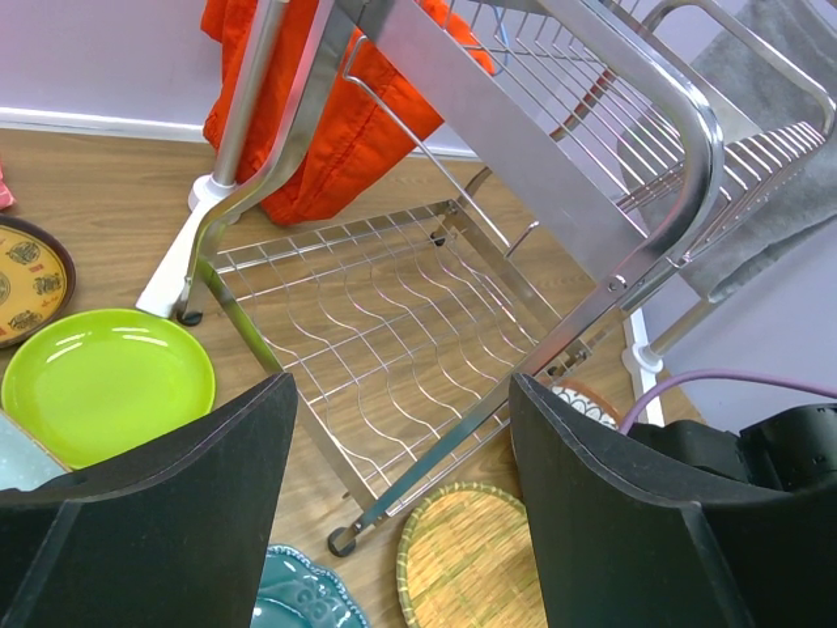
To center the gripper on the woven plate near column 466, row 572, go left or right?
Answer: The answer is right.
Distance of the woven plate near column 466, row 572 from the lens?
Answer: Its depth is about 46.8cm.
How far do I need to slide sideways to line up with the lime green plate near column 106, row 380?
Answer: 26.2cm to the left or so.
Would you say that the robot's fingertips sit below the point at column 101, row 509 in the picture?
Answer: No.
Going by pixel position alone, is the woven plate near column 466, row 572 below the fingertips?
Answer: Yes.
